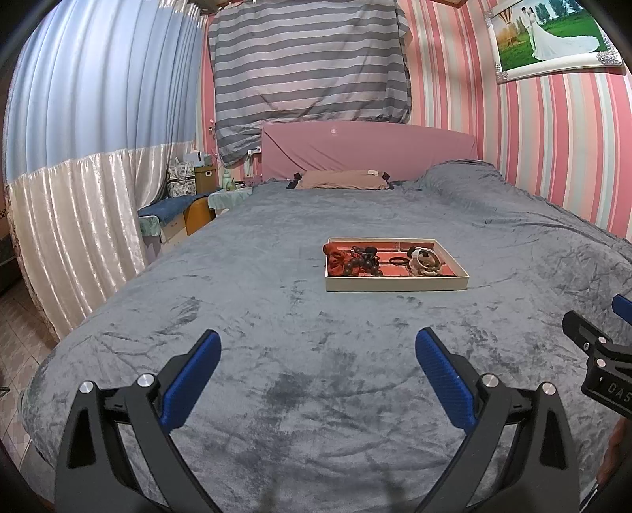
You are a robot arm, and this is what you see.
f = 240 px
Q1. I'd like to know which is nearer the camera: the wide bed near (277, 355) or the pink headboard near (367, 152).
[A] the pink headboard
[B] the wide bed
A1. [B] the wide bed

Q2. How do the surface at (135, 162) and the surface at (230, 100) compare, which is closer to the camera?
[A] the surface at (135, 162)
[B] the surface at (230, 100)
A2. [A] the surface at (135, 162)

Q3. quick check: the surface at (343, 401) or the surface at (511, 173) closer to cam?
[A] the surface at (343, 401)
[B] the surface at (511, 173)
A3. [A] the surface at (343, 401)

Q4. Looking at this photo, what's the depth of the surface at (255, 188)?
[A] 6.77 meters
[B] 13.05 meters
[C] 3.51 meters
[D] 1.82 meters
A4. [D] 1.82 meters

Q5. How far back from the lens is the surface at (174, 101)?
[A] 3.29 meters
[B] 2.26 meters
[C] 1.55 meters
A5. [C] 1.55 meters

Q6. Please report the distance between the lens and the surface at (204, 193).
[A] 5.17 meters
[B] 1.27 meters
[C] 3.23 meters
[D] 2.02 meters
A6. [D] 2.02 meters

